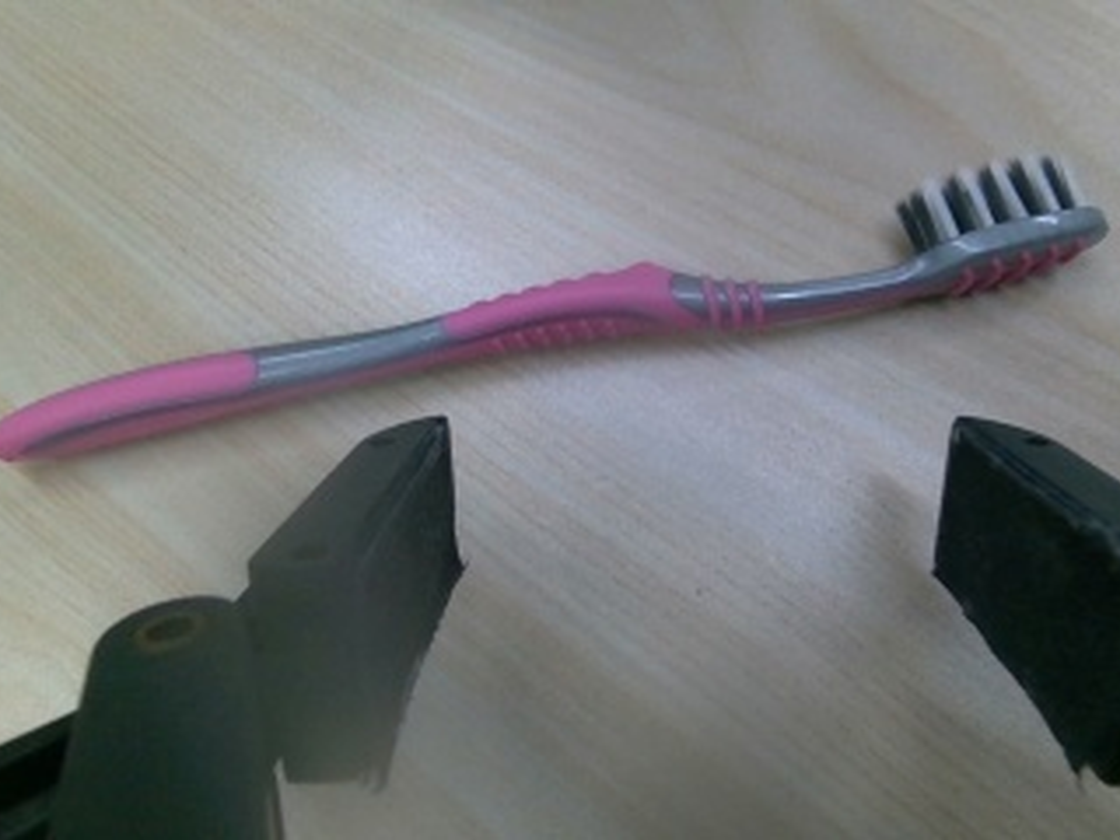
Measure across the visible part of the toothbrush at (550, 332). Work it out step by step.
Physical span ≈ 17.9 cm
Endpoints: (34, 458), (1085, 203)
Span in pixels = sqrt((1085 - 34)^2 + (458 - 203)^2) = 1081 px
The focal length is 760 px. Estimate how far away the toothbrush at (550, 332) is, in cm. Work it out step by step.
Distance from the camera = focal length * physical span / span in pixels = 760 * 17.9 / 1081 = 12.6 cm
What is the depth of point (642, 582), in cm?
12.1
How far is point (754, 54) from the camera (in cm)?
14.5
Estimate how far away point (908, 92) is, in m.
0.140
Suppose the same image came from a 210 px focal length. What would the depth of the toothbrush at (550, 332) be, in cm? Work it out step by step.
Distance from the camera = focal length * physical span / span in pixels = 210 * 17.9 / 1081 = 3.5 cm
